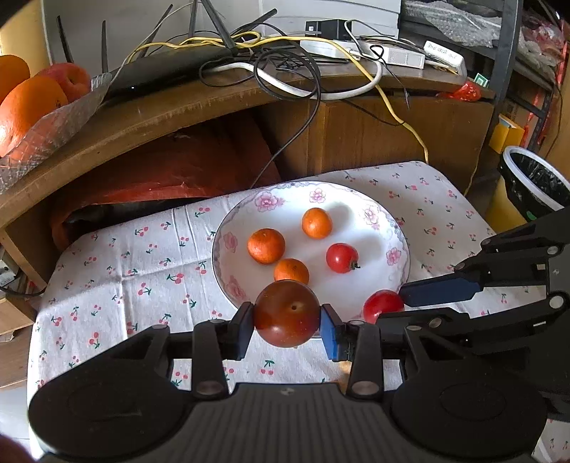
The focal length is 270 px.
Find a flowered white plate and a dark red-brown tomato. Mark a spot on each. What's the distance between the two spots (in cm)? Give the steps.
Flowered white plate: at (363, 210), depth: about 28.1 cm
Dark red-brown tomato: at (286, 312), depth: about 14.6 cm
Gap across the image: about 11.4 cm
Depth gap = 28.1 - 14.6 = 13.5 cm
Straight-line distance = sqrt(gap across the image^2 + depth gap^2) = sqrt(11.4^2 + 13.5^2) = 17.7 cm
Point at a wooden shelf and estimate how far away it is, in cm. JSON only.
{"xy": [171, 106], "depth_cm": 20.4}
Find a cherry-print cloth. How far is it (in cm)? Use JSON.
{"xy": [124, 263], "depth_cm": 26.1}
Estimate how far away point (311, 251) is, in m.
0.27
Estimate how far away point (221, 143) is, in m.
0.37
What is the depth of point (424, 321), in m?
0.12
